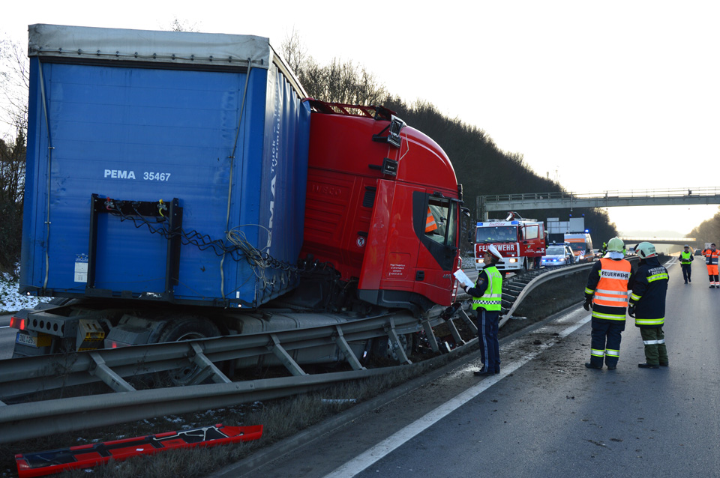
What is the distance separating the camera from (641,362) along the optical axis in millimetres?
7887

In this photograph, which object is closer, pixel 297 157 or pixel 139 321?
pixel 139 321

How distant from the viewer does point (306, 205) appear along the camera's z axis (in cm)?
741

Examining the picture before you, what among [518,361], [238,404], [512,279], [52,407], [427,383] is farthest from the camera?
[512,279]

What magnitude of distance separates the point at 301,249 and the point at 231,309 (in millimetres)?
2052

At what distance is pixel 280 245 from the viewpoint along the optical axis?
6.14 m

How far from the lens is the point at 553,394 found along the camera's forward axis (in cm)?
602

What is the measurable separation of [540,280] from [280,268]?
10980 millimetres

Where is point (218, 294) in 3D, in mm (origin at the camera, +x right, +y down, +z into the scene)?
(-1231, 480, 5039)

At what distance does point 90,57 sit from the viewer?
4.97 meters

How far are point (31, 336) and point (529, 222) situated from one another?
2336 cm

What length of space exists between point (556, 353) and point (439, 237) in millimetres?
2480

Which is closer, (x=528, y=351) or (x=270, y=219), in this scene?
(x=270, y=219)

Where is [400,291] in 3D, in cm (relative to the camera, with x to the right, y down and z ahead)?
(52, 67, 737)

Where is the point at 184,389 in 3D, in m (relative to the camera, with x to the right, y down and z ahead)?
(-1.25, 1.08, 4.14)

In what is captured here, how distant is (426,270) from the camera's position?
7.68 metres

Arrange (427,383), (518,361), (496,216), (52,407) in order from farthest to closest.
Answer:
(496,216)
(518,361)
(427,383)
(52,407)

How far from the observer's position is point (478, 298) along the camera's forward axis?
7.23 meters

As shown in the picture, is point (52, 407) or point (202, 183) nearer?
point (52, 407)

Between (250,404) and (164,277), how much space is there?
1.46 metres

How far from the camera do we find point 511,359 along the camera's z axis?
26.1 feet

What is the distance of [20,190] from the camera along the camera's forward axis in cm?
1844

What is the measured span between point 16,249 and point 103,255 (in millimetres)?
15735
